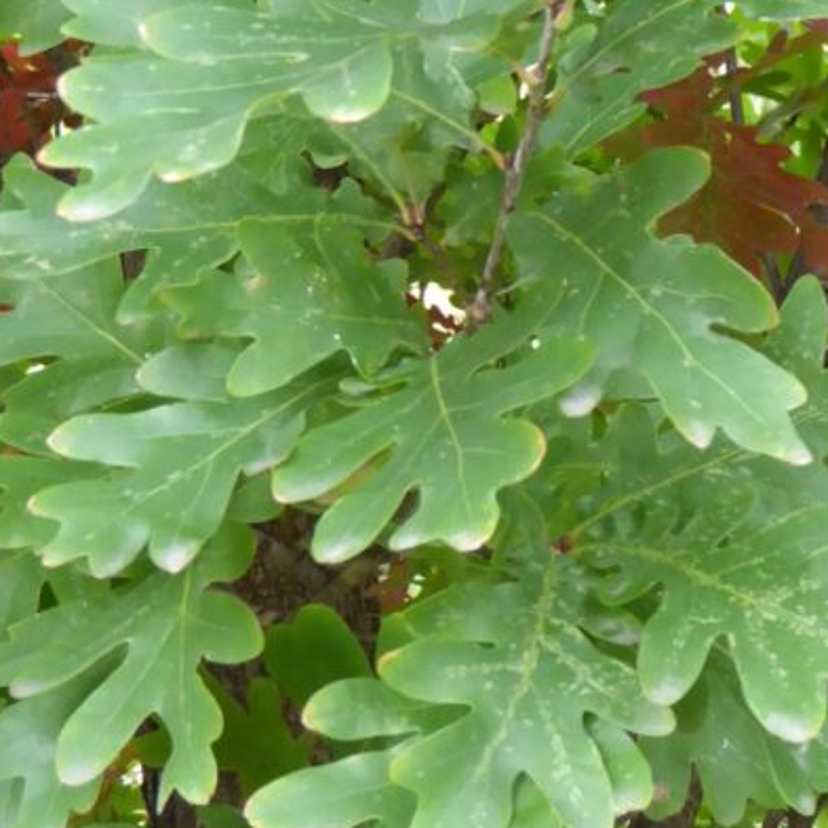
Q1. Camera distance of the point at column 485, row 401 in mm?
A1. 735

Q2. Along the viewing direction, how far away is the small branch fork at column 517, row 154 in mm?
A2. 762

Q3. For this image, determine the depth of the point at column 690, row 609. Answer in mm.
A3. 743

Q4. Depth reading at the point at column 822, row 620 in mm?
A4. 734

